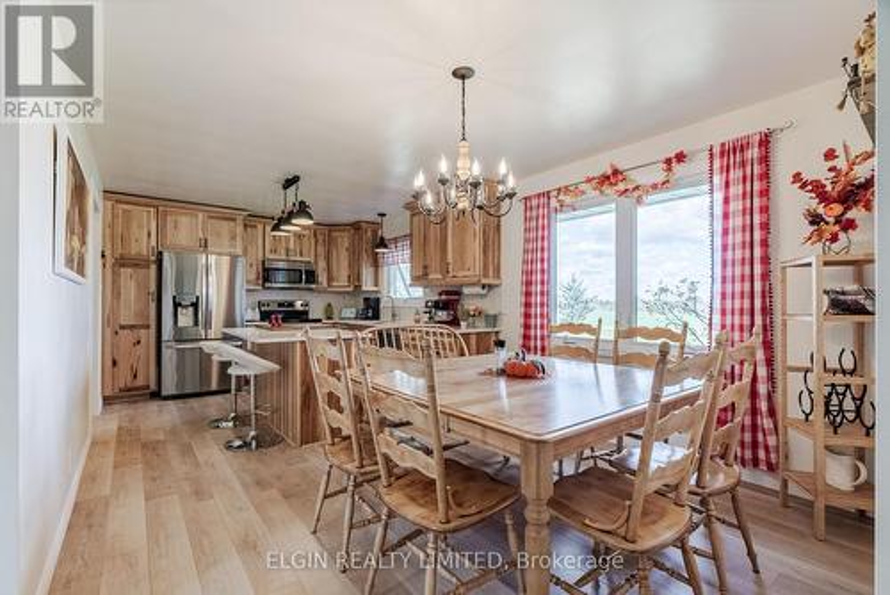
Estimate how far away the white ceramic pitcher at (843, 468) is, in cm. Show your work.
Endpoints: (825, 470), (868, 470)
True size ≈ 21.9 cm
Apparent size = 868 - 825 = 43 px
Focal length ≈ 420 px
Distance = focal length × true size / apparent size = 420 × 21.9 / 43 = 213.9 cm
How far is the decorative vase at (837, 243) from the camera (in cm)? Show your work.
Endpoints: (818, 242), (851, 242)
True size ≈ 17.9 cm
Apparent size = 851 - 818 = 33 px
Distance = focal length × true size / apparent size = 420 × 17.9 / 33 = 227.8 cm
